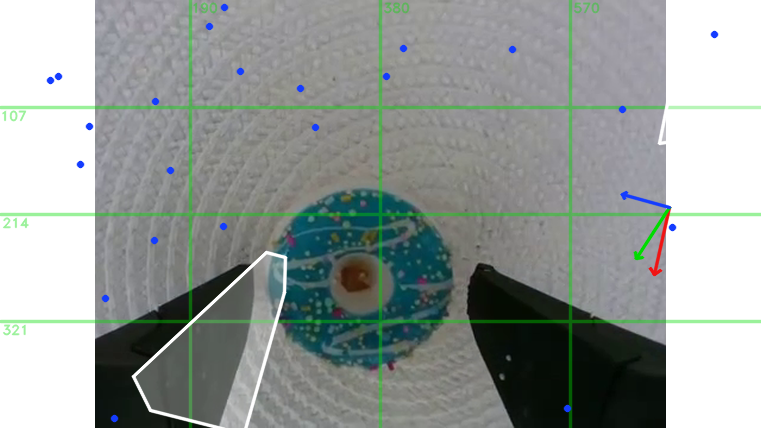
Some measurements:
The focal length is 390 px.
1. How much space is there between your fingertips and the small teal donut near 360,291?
19 mm
